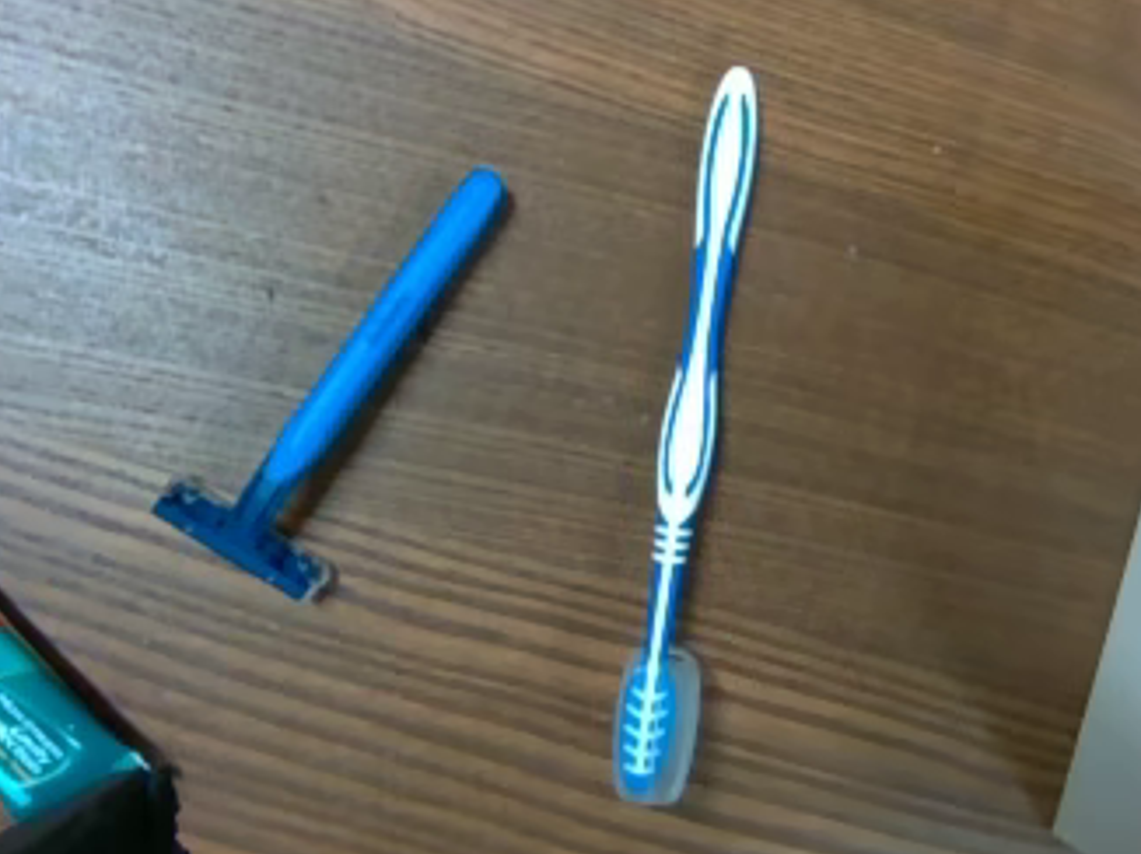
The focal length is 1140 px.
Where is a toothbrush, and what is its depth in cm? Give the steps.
Position in the image: (656, 715)
Endpoints: (646, 804), (738, 68)
Size in pixels = √((738 − 646)² + (804 − 68)²) = 742 px
Actual size ≈ 18.7 cm
Depth = focal length × actual size / size in pixels = 1140 × 18.7 / 742 = 28.7 cm
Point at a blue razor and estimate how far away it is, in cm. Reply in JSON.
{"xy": [236, 530], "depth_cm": 26.3}
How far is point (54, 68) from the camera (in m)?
0.270
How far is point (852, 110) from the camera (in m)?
0.308
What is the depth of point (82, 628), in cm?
26.8
